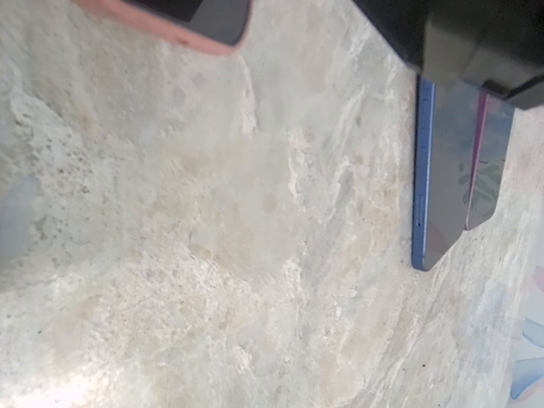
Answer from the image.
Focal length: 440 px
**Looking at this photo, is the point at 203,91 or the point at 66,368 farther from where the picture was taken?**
point at 203,91

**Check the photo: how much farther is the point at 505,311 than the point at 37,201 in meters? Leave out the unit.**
0.456

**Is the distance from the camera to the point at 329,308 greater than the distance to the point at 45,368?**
yep

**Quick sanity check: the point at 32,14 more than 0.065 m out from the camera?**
yep

